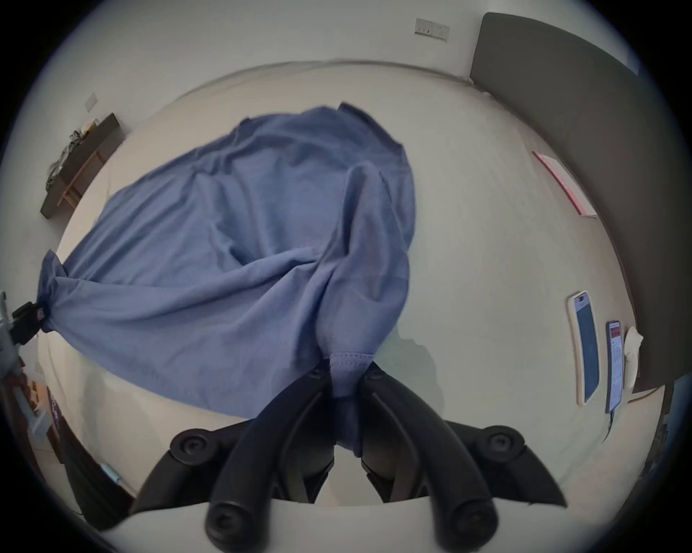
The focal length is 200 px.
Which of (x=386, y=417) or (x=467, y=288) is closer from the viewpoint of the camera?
(x=386, y=417)

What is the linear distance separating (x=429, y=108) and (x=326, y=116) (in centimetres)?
27.8

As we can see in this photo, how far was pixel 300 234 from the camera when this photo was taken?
0.615 feet

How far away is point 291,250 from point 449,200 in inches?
7.19

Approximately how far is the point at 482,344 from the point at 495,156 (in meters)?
0.334

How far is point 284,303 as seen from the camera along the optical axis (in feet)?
0.518

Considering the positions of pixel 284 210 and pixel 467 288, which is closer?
pixel 467 288

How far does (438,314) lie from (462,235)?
0.092 meters

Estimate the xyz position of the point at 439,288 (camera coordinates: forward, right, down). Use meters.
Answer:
(0.167, 0.081, 0.010)

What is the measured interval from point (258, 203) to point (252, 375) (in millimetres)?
171

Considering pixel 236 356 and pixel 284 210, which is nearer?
pixel 236 356

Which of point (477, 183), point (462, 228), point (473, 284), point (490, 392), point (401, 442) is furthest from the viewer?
point (477, 183)

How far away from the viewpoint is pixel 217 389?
0.146m

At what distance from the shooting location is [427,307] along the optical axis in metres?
0.161

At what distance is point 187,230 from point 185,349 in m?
0.141

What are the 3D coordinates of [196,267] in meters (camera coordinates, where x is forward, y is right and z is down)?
(0.184, -0.161, -0.011)

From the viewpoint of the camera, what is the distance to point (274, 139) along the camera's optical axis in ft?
0.750

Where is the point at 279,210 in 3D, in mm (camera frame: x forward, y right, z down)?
(198, -68, -69)

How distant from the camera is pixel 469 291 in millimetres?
166

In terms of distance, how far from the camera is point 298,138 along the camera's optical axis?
22.5 centimetres

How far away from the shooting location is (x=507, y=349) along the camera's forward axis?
0.143 metres

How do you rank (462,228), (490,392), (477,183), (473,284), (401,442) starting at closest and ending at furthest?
(401,442) → (490,392) → (473,284) → (462,228) → (477,183)

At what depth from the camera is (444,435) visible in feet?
0.155
